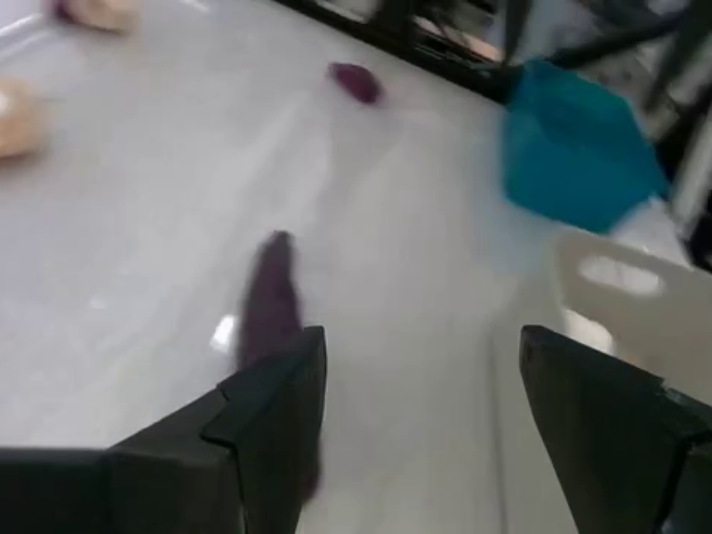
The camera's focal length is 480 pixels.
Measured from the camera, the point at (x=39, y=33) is 371mm away.
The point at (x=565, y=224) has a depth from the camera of 433mm.
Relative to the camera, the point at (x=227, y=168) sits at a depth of 341mm.
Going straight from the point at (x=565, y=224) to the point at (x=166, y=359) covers 355mm.
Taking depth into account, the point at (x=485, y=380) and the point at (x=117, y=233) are 232mm apart.
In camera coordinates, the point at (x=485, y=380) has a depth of 290mm.
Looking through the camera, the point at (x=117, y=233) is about 278mm away.
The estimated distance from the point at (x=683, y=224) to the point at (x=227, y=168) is 474mm.
